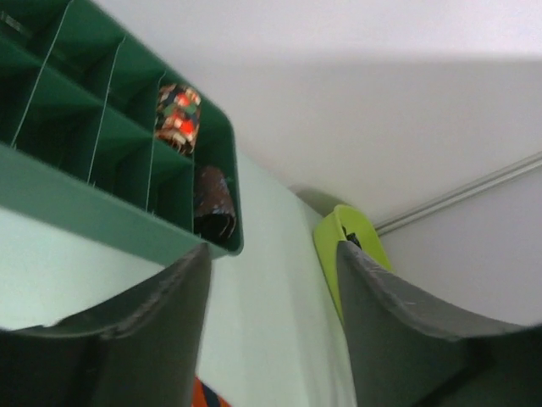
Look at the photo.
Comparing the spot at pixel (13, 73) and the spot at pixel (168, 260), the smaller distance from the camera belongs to the spot at pixel (13, 73).
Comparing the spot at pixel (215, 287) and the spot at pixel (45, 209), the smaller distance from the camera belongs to the spot at pixel (45, 209).
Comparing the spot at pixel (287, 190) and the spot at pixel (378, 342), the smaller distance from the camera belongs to the spot at pixel (378, 342).
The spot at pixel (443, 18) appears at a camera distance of 55.9 cm.
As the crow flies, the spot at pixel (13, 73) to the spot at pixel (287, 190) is 57.8 cm.
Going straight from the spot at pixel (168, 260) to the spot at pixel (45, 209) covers 13.9 cm.
